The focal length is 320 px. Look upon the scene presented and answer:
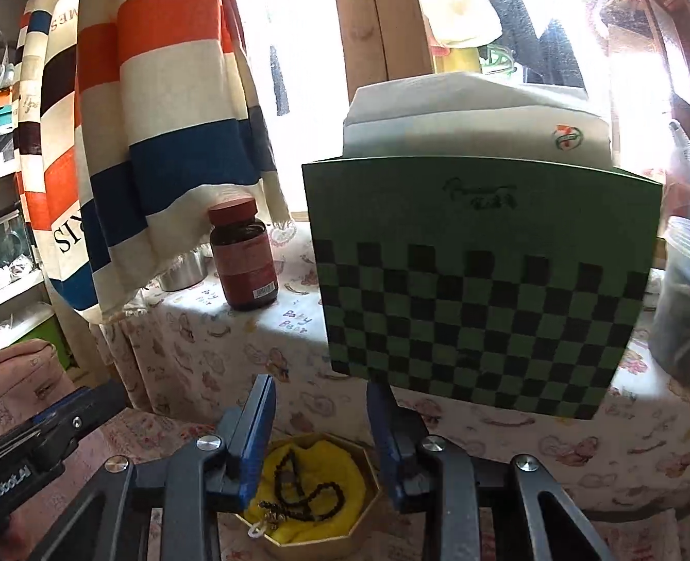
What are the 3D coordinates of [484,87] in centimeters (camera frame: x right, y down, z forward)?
(7.6, -10.4, 13.5)

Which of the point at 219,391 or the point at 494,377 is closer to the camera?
the point at 494,377

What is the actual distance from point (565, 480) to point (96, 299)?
59.8 centimetres

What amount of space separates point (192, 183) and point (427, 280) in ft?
0.694

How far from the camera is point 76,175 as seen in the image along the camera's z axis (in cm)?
21.1

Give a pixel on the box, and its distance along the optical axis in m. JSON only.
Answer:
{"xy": [322, 547], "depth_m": 0.168}

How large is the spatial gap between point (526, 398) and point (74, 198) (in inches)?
19.37

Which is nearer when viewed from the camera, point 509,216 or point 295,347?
point 509,216

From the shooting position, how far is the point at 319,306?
0.949 feet

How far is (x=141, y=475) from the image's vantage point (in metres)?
0.057

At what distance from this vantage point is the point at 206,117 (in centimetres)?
21.4

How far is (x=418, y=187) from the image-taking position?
0.424 ft

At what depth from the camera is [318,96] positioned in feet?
1.149

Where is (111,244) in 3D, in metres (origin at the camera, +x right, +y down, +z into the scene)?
(-0.201, -0.035, 0.219)

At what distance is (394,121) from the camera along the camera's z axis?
156 millimetres

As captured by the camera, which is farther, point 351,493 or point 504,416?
point 351,493

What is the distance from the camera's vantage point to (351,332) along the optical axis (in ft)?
0.597

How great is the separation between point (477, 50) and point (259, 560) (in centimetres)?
78.8
